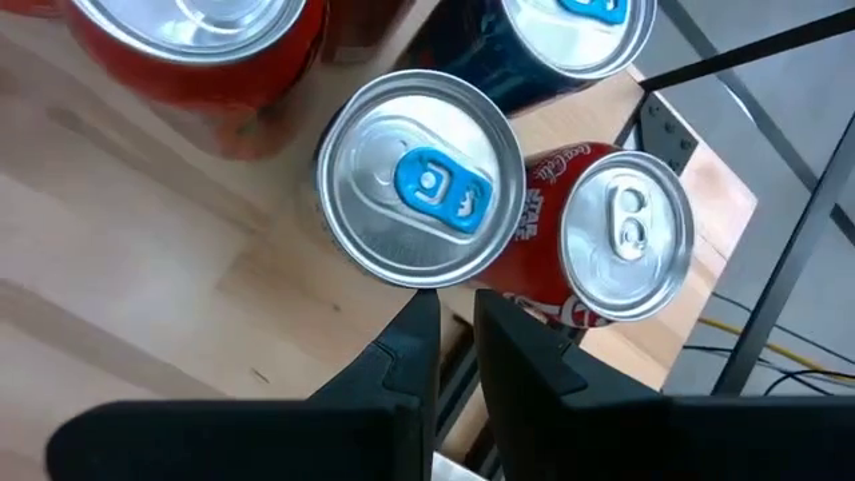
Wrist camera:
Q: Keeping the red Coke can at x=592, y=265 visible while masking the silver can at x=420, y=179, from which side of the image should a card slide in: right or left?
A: left
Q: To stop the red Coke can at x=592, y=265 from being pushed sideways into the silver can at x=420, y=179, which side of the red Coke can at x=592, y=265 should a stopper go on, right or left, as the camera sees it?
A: left
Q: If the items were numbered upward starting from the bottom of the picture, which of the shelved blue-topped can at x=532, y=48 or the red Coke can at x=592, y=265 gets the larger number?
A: the shelved blue-topped can
